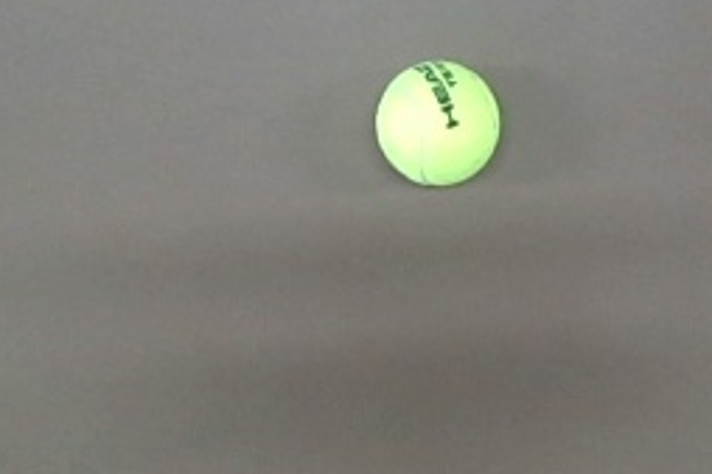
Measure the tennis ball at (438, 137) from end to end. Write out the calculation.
Actual span ≈ 6.4 cm
Opposite edges: (438, 63), (438, 186)
Span in the image = 186 - 63 = 123 px
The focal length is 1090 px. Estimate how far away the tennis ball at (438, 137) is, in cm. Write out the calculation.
Distance = focal length × actual span / span in the image = 1090 × 6.4 / 123 = 56.7 cm
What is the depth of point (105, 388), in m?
0.637
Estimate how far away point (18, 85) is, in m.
0.614
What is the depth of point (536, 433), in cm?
63.9
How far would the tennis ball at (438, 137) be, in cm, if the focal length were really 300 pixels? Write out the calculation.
Distance = focal length × actual span / span in the image = 300 × 6.4 / 123 = 15.6 cm
